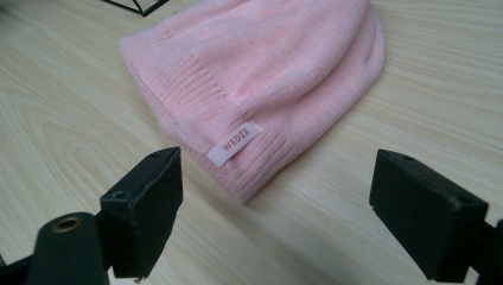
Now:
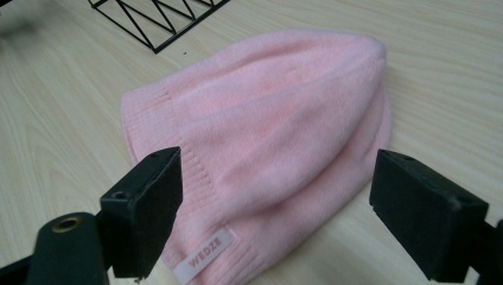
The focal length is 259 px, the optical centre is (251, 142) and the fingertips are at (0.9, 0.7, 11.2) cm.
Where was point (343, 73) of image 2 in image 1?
out of view
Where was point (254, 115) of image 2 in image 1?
[263, 30]
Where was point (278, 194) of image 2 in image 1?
[298, 83]
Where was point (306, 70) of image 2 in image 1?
[301, 1]
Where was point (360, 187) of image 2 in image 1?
[367, 86]
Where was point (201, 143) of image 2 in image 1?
[213, 59]
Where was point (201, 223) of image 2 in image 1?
[225, 120]
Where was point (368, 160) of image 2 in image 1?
[370, 64]
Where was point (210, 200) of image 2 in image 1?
[228, 108]
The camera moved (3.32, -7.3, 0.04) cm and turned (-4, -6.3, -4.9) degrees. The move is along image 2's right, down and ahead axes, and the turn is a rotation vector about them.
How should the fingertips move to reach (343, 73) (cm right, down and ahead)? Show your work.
In image 1: out of view, so can't triangulate
Estimated depth ≈ 17.3 cm
Right of the camera = (x - centre x) * depth / focal length = (343 - 251) * 17.3 / 259 = 6.1 cm
Down from the camera = (y - centre y) * depth / focal length = (73 - 142) * 17.3 / 259 = -4.6 cm
Offset = (right, down, depth) - fingertips = (6.1, -4.6, 17.3) - (0.9, 0.7, 11.2) = (5.2, -5.3, 6.1) cm
Between the fingers? no
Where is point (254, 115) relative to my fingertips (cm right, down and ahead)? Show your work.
In image 1: (263, 30)
Lens distortion: small
Corrected for the turn = (263, 30) rotated by (4, 6.3, 4.9) degrees = (304, 9)
Disparity in y = 9 - 115 = -106 px
Pixels from centre = 9 - 142 = -133 px
Depth = (focal length * move down - pixels from centre * move ahead) / disparity = (259 * (-7.3) - (-133) * 0.04) / (-106) = (-1890.7 - (-5.32)) / (-106) = -1885.38 / (-106) = 17.8 cm
Right of the camera = (x - centre x) * depth / focal length = (254 - 251) * 17.8 / 259 = 0.2 cm
Down from the camera = (y - centre y) * depth / focal length = (115 - 142) * 17.8 / 259 = -1.9 cm
Offset = (right, down, depth) - fingertips = (0.2, -1.9, 17.8) - (0.9, 0.7, 11.2) = (-0.7, -2.6, 6.6) cm
Between the fingers? no
